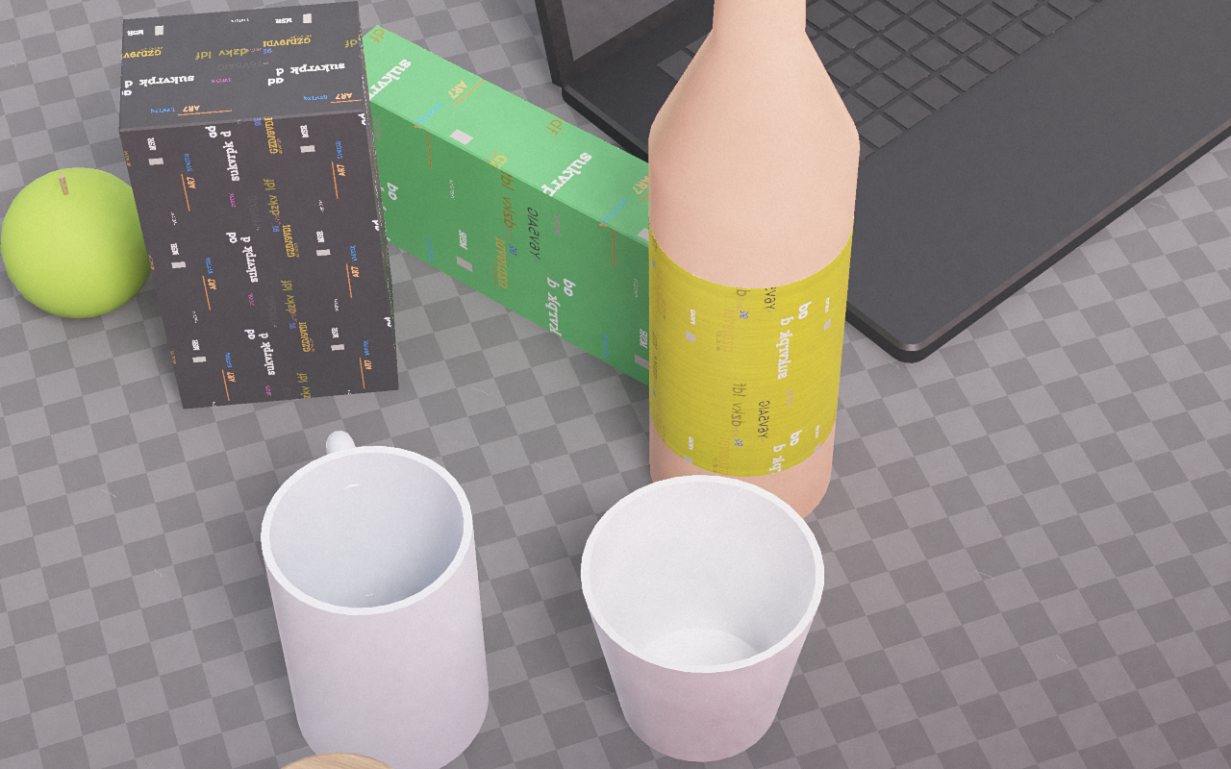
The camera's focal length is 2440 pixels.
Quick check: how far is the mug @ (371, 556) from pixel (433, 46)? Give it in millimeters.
346
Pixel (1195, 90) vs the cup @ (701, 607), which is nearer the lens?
cup @ (701, 607)
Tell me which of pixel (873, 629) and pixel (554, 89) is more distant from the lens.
pixel (554, 89)
